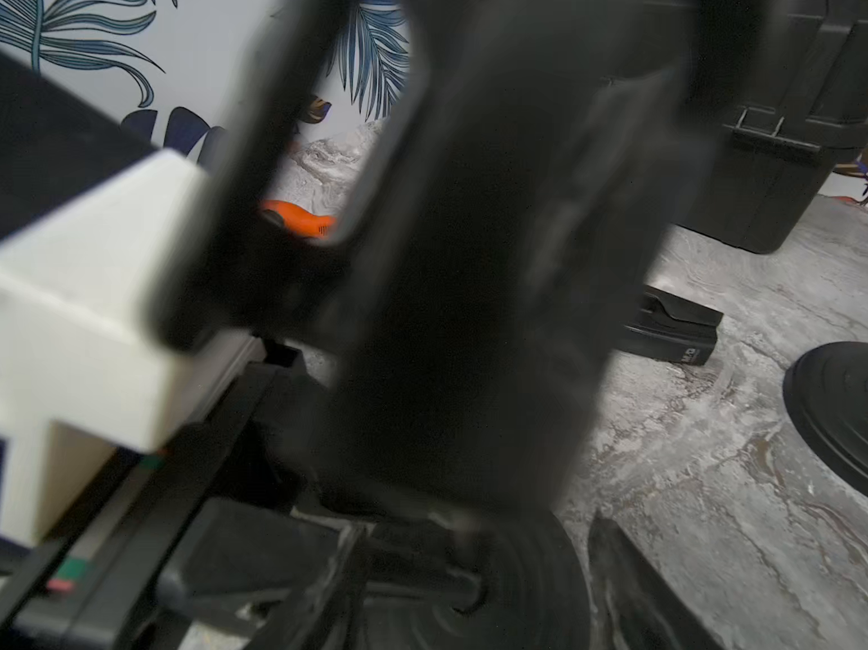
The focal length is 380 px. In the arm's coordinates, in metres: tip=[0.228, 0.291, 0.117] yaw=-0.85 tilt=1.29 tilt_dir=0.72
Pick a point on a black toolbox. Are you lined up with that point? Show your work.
Black toolbox: pixel (801, 122)
Where the gripper would land, going straight down: (485, 641)
Offset right in the picture ≈ 0.235 m
Offset up in the picture ≈ 0.269 m
Picture right, in the arm's axes = (cos(yaw), sin(yaw)) = (cos(-0.85), sin(-0.85)) = (0.660, -0.751)
Picture up, in the arm's axes = (-sin(yaw), cos(yaw)) = (0.751, 0.660)
Move = offset right × picture right + offset up × picture up = 0.235 × (0.660, -0.751) + 0.269 × (0.751, 0.660) = (0.357, 0.001) m
Goal = tip + move = (0.228, 0.291) + (0.357, 0.001) = (0.585, 0.292) m
Distance to move = √(0.357² + 0.001²) = 0.357 m
Lined up (within 0.02 m)? 0.357 ≥ 0.02, so no
